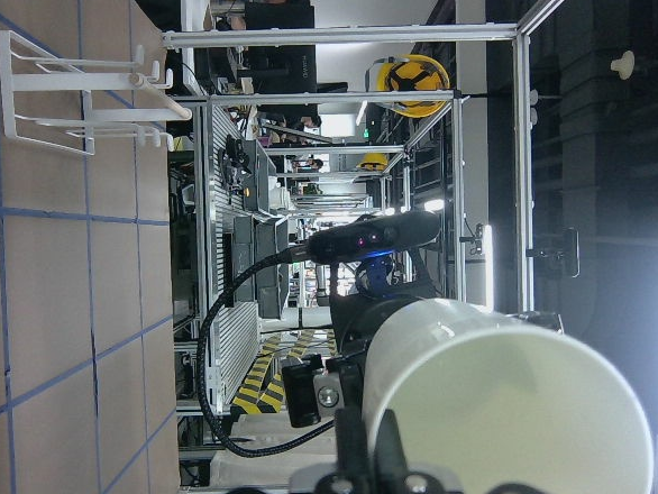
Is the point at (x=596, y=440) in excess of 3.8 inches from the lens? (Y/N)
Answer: Y
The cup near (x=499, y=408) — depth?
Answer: 20.1 centimeters
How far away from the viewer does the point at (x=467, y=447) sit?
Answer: 20.2 centimeters
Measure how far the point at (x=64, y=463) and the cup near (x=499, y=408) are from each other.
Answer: 77.3 centimeters
